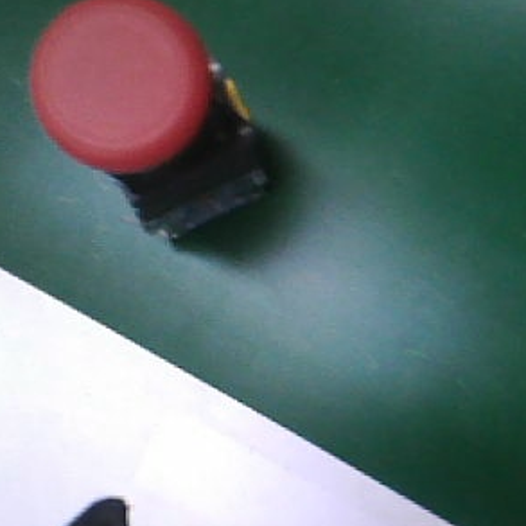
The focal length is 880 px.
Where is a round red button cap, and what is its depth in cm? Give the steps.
Pixel: (119, 69)
Opposite edges: (57, 17), (185, 146)
Size in the image = √((185 − 57)² + (146 − 17)²) = 182 px
True size ≈ 3.6 cm
Depth = focal length × true size / size in the image = 880 × 3.6 / 182 = 17.4 cm
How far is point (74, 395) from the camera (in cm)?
32.4
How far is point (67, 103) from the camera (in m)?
0.173
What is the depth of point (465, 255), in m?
0.255
